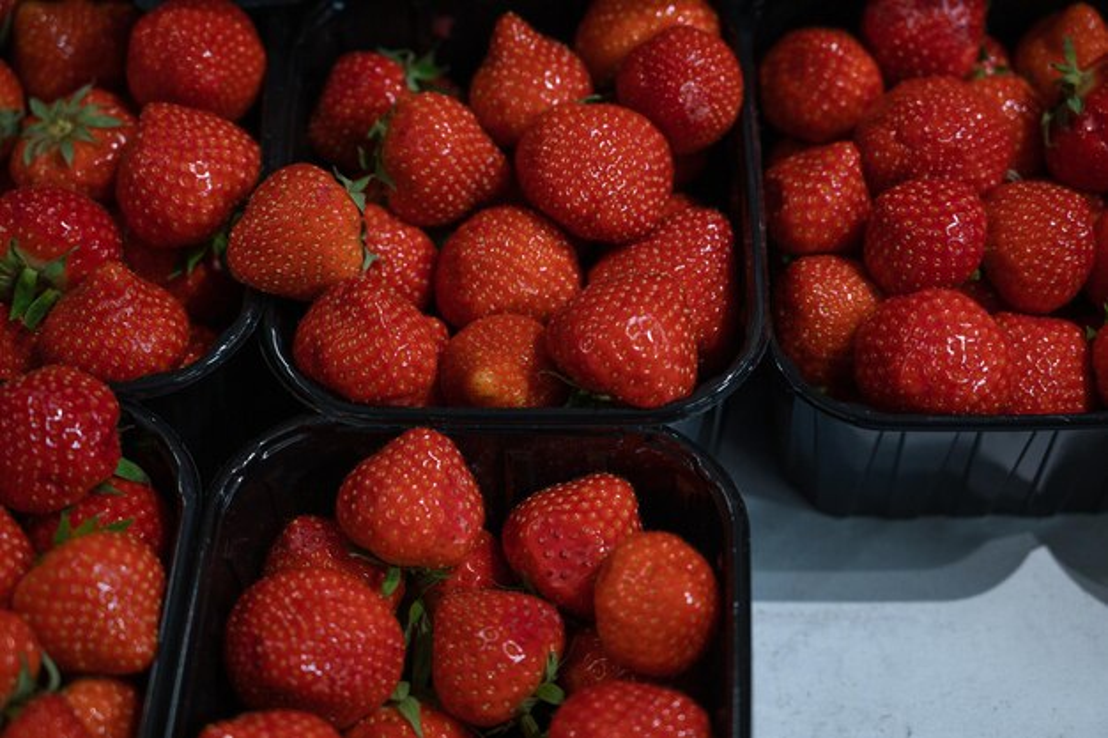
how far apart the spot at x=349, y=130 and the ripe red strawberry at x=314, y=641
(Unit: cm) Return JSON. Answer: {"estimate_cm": 16.7}
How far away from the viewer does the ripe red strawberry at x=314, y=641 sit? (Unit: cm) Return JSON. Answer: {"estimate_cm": 43.7}
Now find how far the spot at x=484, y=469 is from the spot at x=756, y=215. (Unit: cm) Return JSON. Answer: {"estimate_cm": 10.1}
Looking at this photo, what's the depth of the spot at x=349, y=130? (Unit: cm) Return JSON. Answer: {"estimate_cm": 54.5}
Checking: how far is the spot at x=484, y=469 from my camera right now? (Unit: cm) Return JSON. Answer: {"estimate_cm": 48.7}
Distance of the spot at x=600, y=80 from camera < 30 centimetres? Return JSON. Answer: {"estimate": false}
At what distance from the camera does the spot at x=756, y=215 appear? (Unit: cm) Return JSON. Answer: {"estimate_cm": 51.6}
